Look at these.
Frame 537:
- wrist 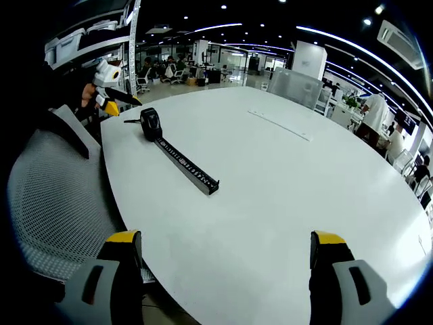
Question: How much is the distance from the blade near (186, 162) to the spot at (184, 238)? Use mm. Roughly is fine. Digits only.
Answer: 161

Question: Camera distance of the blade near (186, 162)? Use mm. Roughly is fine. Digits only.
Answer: 302

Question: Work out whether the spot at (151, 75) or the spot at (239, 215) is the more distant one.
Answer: spot at (151, 75)

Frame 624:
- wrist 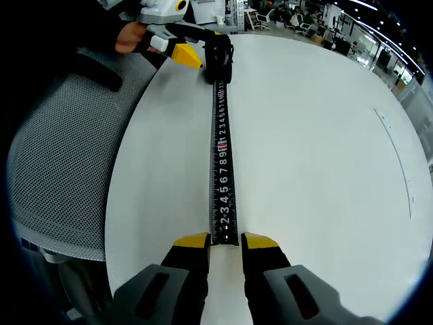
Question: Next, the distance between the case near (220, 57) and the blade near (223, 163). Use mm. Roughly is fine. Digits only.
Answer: 175

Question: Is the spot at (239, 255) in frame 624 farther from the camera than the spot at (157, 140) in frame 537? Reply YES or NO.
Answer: NO

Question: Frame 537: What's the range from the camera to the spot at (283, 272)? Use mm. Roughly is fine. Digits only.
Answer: 158

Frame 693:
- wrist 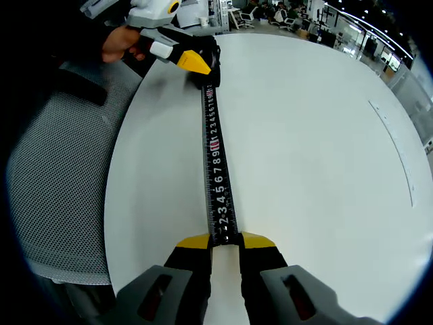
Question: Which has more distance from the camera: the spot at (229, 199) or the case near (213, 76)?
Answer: case near (213, 76)

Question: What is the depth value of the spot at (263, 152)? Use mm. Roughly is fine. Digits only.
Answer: 159

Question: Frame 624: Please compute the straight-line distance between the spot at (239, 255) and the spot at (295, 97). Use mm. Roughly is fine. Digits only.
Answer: 245

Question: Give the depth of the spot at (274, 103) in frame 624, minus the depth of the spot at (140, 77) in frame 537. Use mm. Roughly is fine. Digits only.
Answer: -3028

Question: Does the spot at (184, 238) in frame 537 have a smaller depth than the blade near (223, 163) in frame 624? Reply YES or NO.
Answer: NO

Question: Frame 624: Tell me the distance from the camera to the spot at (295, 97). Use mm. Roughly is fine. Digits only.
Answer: 202

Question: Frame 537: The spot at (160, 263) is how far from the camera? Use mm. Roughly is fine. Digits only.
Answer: 158

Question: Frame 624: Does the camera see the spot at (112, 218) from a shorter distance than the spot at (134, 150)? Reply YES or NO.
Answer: YES

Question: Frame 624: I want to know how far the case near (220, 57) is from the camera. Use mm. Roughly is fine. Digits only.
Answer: 182

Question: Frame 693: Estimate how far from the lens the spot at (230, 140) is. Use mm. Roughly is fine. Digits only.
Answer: 169

